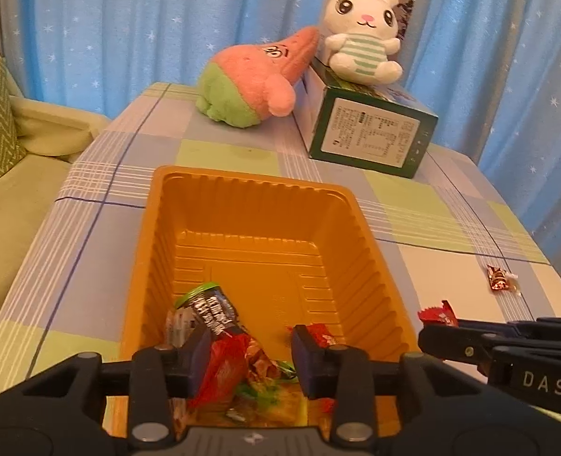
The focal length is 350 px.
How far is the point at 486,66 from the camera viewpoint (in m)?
0.686

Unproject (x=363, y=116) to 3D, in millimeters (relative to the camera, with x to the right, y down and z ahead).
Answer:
(129, -174, 514)

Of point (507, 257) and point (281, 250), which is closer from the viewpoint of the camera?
point (281, 250)

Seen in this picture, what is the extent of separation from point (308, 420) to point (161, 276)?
0.164 meters

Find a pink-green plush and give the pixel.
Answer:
[253,88]

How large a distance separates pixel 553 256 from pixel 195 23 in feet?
4.483

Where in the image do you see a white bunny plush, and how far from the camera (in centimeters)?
(360,41), 47.5 centimeters

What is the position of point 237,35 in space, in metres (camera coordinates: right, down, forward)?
(-0.102, -0.501, 0.807)

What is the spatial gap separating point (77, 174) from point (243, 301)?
0.275 m

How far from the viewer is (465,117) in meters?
0.794

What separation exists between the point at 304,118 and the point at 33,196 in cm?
76.4

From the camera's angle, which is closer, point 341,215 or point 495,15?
point 341,215

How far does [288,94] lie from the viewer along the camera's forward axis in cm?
52.4

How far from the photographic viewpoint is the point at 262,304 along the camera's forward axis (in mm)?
319

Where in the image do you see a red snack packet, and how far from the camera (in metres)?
[223,366], 0.228 metres

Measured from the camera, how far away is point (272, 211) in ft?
1.222

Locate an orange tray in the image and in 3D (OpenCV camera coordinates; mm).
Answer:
(262, 195), at (-18, -34, 362)

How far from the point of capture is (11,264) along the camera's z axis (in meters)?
0.630

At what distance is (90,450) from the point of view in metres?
0.046

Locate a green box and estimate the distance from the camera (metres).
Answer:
(370, 139), 0.540 metres

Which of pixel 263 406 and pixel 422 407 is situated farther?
pixel 263 406

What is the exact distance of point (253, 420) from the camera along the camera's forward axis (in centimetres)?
22.4
